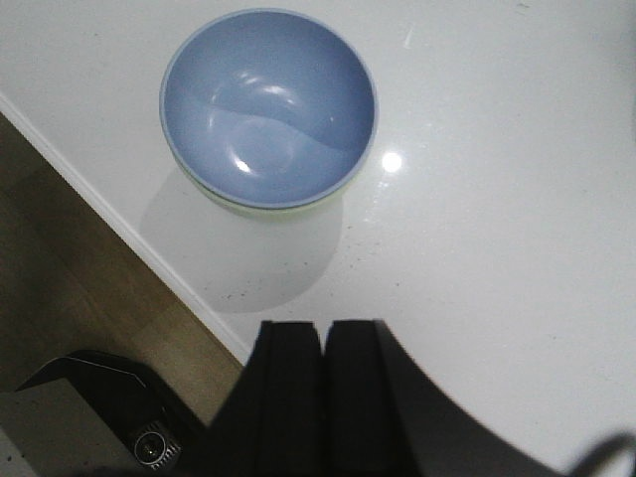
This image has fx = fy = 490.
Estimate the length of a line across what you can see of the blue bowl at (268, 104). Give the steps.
Actual size ~ 13.3 cm
Edge pixels: (161, 109), (374, 109)
Size in pixels = 374 - 161 = 213 px
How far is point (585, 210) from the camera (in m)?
0.374
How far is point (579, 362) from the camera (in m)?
0.327
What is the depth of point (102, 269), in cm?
107.0
